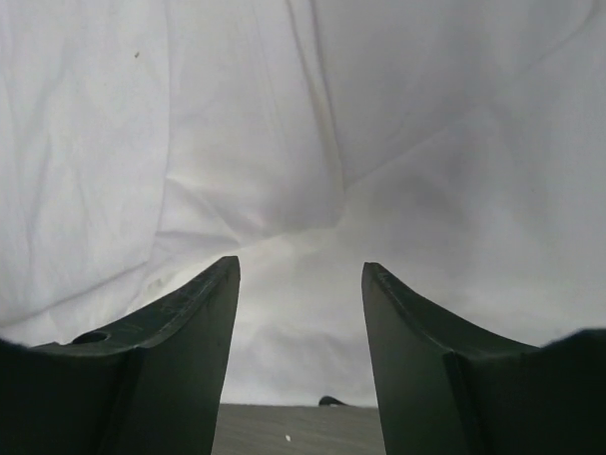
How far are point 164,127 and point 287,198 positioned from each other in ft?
0.250

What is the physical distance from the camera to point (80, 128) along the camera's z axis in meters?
0.228

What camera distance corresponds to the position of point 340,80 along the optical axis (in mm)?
147

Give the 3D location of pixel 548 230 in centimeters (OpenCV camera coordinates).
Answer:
(8.5, 0.1, 13.4)

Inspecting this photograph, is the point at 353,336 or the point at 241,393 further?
the point at 241,393

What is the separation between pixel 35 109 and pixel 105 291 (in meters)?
0.128

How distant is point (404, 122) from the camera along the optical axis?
0.467 feet

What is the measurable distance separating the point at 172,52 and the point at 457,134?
130 millimetres

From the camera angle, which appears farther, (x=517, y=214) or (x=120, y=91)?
(x=120, y=91)

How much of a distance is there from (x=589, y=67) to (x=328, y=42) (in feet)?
0.275

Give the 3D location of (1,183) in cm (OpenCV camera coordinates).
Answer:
(-23.0, -3.4, 29.7)

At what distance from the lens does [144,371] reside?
0.209 feet

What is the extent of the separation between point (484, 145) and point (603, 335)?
0.365 feet

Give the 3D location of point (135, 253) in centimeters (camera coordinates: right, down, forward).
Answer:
(-10.6, 1.6, 24.8)

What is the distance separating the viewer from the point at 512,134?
0.128m

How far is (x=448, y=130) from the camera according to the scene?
13.7 cm

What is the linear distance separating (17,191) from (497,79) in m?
0.323

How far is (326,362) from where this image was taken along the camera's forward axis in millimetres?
208

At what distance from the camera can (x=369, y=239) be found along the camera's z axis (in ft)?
0.549

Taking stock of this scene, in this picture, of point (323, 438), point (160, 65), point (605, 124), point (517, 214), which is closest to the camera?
point (605, 124)

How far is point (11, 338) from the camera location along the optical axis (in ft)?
1.315

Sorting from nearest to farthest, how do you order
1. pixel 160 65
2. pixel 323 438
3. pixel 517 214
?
pixel 517 214 < pixel 160 65 < pixel 323 438

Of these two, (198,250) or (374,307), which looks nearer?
(374,307)
